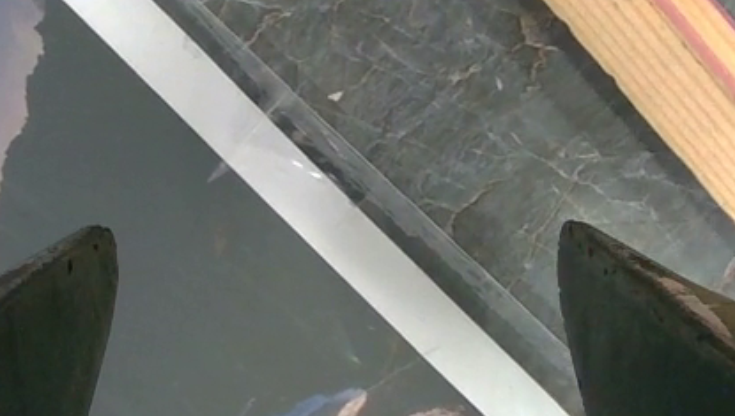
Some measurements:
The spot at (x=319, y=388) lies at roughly 20.4 cm from the camera.
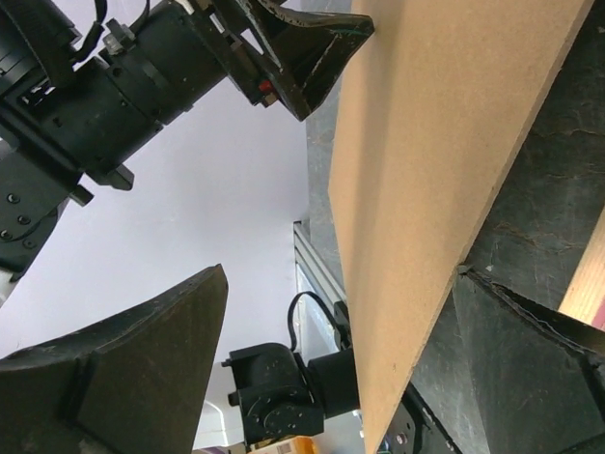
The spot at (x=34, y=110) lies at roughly 25.5 cm from the camera.
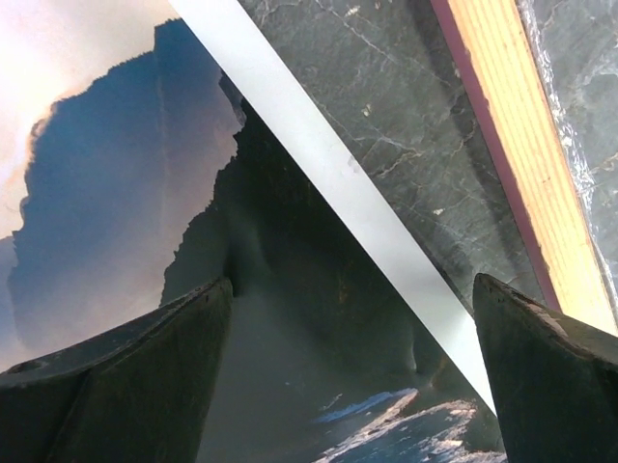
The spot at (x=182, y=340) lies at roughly 11.0 cm from the camera.
